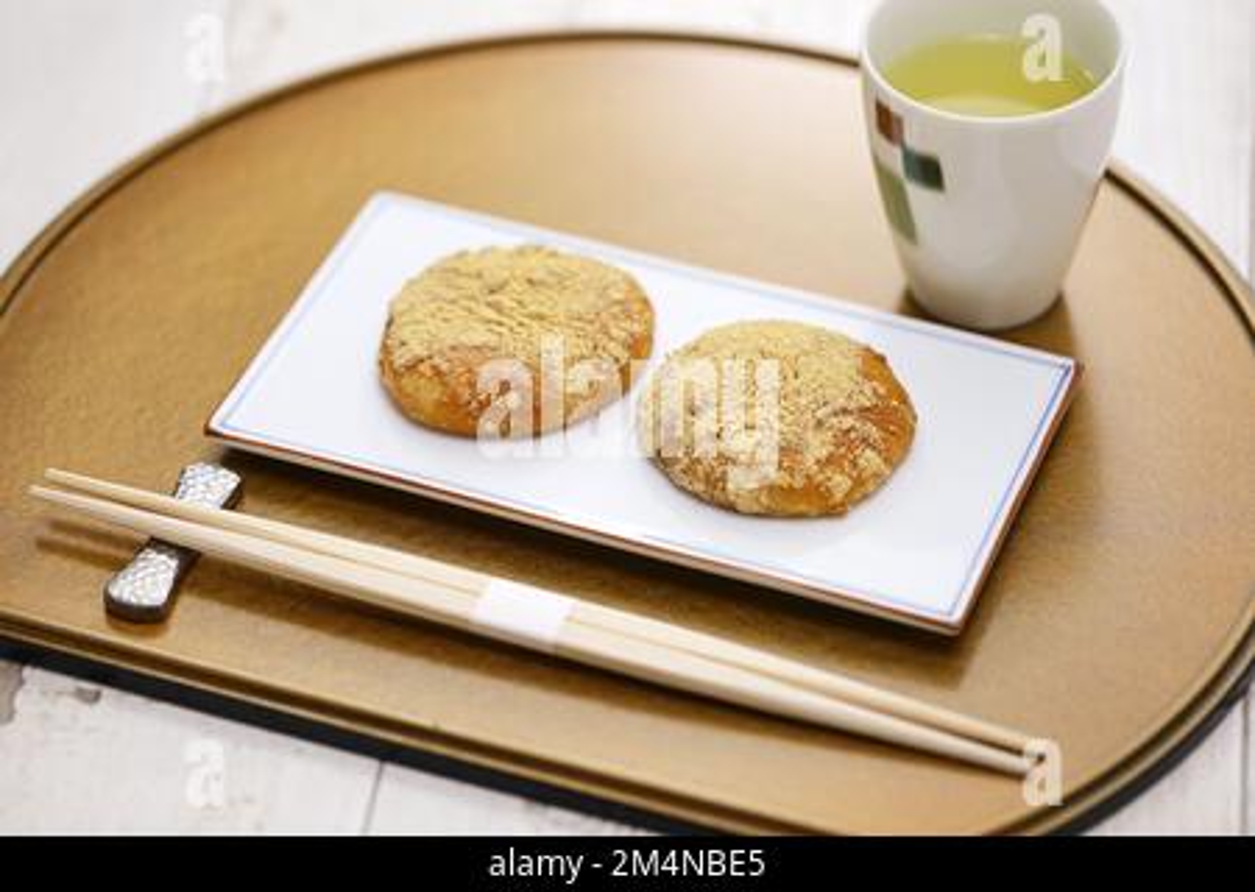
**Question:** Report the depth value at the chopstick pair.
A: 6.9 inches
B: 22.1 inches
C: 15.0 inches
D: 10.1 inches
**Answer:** B

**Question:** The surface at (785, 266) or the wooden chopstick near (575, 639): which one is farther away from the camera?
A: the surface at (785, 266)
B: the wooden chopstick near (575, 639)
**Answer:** A

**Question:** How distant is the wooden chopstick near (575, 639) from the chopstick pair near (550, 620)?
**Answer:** 0.3 inches

